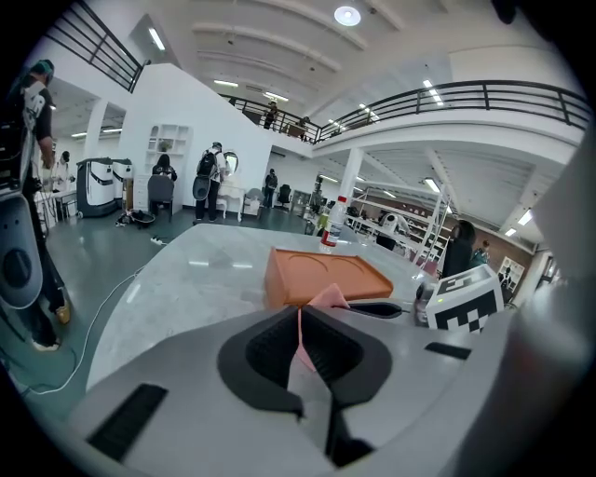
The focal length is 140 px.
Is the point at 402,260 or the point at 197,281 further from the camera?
the point at 402,260

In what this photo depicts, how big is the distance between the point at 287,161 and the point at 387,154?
133.25 inches

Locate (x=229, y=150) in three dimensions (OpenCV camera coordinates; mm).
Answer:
(-1492, -1914, 2626)

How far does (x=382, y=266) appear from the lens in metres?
0.563

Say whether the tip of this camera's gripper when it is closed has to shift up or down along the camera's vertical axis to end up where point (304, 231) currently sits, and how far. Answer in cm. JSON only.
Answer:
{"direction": "up", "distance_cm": 20.0}

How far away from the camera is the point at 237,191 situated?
2797 millimetres

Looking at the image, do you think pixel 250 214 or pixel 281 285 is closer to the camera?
pixel 281 285

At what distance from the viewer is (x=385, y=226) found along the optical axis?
264.9cm

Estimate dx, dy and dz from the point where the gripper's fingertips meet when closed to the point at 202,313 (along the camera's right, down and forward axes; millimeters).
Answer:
(-158, 67, 71)

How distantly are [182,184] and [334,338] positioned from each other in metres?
3.674

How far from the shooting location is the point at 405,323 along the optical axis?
112 millimetres

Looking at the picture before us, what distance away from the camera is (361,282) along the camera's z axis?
0.262 m

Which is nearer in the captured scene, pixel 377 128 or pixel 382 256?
pixel 382 256

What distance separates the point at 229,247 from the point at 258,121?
16.578 ft

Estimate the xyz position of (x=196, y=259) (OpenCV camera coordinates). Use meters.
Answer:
(-0.248, 0.054, 0.299)

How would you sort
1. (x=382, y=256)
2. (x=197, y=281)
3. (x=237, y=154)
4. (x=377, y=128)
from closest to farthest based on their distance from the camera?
(x=197, y=281) < (x=382, y=256) < (x=377, y=128) < (x=237, y=154)

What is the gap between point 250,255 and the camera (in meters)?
0.392

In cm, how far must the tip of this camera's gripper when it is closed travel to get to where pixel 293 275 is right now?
12.6

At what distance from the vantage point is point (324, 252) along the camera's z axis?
0.544 m

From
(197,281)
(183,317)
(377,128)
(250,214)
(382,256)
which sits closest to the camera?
(183,317)

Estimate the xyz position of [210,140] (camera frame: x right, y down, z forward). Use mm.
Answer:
(-1850, -2082, 2370)

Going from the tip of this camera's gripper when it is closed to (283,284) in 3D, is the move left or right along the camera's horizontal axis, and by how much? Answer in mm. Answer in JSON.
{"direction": "left", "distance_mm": 28}

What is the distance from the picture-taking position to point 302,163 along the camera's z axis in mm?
5056

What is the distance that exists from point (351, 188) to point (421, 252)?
207.7 cm

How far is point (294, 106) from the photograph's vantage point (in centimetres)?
409.3

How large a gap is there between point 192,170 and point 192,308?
3.462m

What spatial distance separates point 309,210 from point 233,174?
329.5cm
